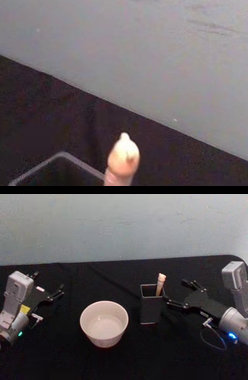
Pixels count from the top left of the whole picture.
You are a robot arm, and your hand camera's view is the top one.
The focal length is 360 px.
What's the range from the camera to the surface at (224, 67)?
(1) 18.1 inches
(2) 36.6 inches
(1)
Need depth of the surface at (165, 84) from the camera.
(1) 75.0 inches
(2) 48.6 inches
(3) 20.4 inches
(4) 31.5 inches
(3)
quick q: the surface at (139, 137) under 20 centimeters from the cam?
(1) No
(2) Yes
(1)
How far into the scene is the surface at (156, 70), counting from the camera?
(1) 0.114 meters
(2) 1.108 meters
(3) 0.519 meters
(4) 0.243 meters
(3)
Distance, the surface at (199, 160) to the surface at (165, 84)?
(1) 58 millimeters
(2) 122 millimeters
(2)
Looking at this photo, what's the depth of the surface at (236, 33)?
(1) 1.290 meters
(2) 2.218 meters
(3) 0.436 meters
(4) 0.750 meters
(3)
